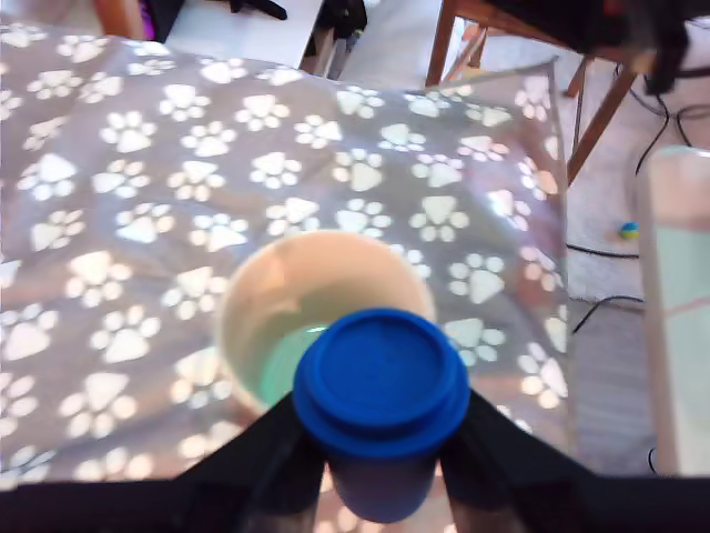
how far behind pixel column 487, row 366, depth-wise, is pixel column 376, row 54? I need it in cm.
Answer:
103.2 centimeters
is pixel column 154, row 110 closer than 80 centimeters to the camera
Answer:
yes
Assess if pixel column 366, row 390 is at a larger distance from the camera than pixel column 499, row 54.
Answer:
no
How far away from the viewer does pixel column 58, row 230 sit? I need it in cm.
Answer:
28.7 centimeters
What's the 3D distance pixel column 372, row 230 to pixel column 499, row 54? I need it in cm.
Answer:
155.8 centimeters
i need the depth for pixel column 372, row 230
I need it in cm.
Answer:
29.9 centimeters
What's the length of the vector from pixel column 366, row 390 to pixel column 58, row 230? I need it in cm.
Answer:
26.4 centimeters
